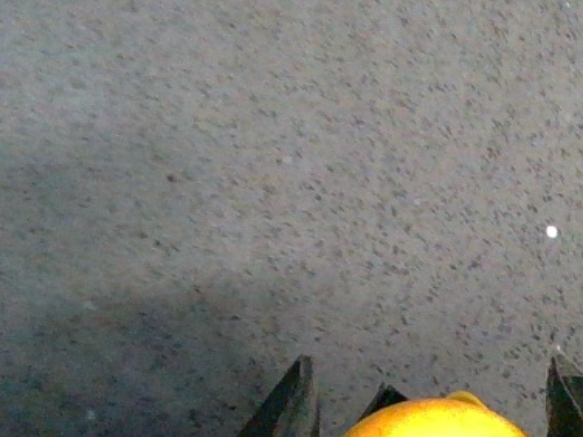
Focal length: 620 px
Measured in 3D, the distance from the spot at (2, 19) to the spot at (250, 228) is 160 mm.
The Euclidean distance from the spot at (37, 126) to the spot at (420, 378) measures 182 mm.
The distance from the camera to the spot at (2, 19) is 298 mm.
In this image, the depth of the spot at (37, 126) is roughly 265 mm.
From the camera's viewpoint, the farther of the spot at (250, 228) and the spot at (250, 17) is the spot at (250, 17).
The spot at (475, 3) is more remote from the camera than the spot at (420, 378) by 93 mm.
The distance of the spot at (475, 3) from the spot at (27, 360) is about 246 mm.
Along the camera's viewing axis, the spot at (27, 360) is 213 mm out.
